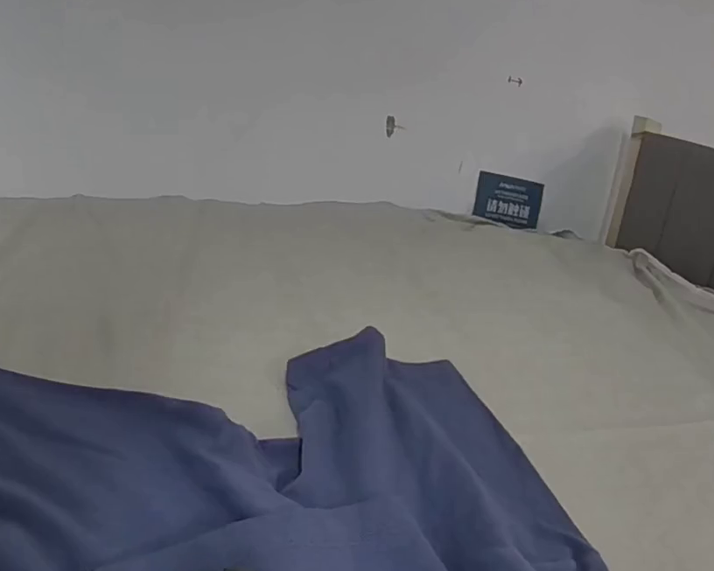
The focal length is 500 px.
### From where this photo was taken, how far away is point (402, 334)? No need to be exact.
It's roughly 18in from the lens.

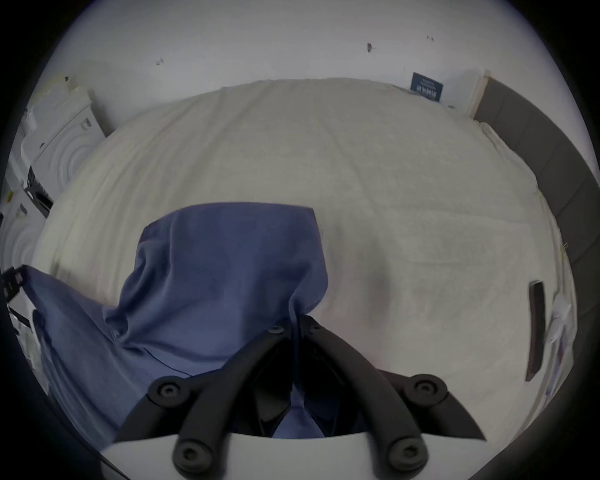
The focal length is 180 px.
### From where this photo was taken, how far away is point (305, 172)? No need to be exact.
It's roughly 7in from the lens.

